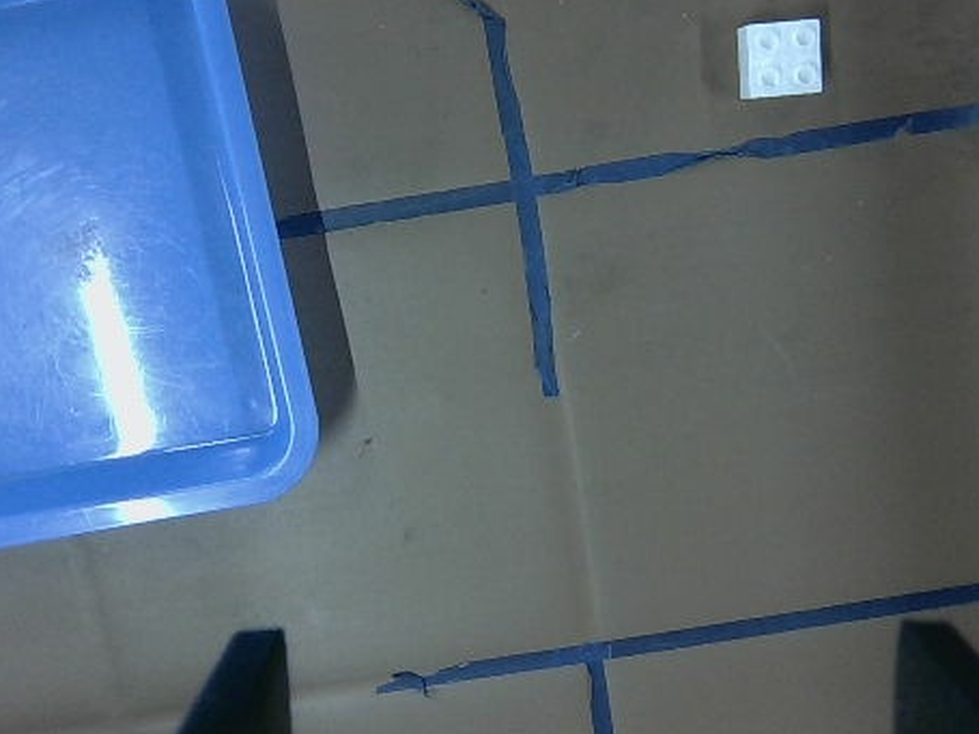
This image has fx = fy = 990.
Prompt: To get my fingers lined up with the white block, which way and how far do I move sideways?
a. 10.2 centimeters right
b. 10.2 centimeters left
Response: a. 10.2 centimeters right

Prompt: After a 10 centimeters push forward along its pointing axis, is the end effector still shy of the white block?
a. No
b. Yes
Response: b. Yes

